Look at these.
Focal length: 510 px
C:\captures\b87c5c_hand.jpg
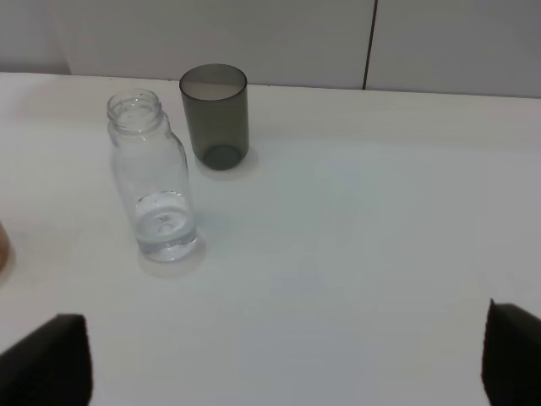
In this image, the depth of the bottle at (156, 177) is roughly 39 centimetres.
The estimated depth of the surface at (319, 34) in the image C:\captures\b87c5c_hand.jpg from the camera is 61 centimetres.
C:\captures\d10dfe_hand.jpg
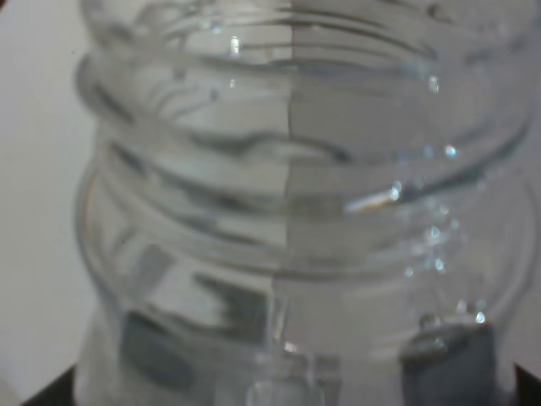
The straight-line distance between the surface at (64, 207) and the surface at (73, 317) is 5 centimetres.
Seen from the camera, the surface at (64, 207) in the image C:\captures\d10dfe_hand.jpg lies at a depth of 21 centimetres.
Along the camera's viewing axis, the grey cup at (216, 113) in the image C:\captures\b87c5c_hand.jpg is 49 centimetres out.
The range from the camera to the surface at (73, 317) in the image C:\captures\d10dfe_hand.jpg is 22 centimetres.
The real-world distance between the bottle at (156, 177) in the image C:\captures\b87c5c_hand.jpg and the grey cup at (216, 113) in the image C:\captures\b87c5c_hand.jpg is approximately 12 centimetres.
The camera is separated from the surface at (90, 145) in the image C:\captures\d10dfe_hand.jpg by 22 centimetres.
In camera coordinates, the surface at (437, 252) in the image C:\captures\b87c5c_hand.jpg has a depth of 47 centimetres.
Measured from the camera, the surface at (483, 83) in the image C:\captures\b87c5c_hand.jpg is 64 centimetres away.
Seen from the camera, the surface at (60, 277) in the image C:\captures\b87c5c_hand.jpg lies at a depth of 45 centimetres.
